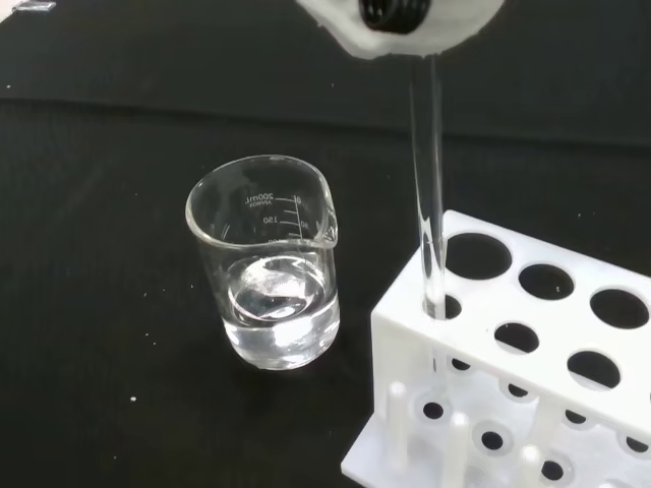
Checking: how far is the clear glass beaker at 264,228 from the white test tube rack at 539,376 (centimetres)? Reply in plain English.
The distance separating the clear glass beaker at 264,228 and the white test tube rack at 539,376 is roughly 17.1 centimetres.
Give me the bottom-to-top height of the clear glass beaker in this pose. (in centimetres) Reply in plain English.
As it sits, the clear glass beaker is 10.0 centimetres tall.
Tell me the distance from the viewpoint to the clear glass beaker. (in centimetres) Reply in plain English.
The camera sees the clear glass beaker at a depth of 34.2 centimetres.
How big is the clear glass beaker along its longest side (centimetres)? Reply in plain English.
Lengthwise, the clear glass beaker comes in at around 11.3 centimetres.
